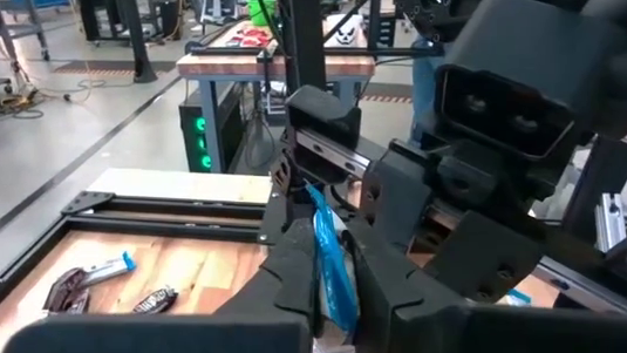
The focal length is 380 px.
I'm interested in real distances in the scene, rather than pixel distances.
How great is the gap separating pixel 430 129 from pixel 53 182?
2.788 m

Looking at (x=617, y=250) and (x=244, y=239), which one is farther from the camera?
(x=244, y=239)

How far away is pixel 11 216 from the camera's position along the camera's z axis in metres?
2.041

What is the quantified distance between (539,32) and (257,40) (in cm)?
174.7

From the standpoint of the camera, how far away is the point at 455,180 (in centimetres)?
16.0

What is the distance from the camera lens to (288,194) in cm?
50.5

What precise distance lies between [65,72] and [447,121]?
17.476 ft

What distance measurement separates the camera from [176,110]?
3.400 m

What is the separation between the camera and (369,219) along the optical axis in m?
0.171

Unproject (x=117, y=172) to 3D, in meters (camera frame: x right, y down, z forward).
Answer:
(-0.375, -0.006, 0.704)

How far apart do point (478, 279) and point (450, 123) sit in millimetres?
63

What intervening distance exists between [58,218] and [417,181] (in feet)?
1.982

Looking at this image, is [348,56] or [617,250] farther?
[348,56]

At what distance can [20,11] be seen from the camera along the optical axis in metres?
4.301

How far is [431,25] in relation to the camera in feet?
0.747

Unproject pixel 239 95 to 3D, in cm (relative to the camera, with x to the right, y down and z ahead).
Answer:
(-47.2, -51.3, 239.0)

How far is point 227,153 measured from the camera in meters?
2.016

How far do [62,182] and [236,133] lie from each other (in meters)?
1.195

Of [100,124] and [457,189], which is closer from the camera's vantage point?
[457,189]

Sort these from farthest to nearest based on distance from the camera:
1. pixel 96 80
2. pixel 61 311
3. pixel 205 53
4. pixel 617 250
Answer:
pixel 96 80, pixel 205 53, pixel 61 311, pixel 617 250

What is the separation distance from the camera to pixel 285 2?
411 mm

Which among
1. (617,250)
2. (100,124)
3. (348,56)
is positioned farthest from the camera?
(100,124)

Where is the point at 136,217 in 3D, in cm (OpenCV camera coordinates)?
(-27.6, 6.4, 57.5)
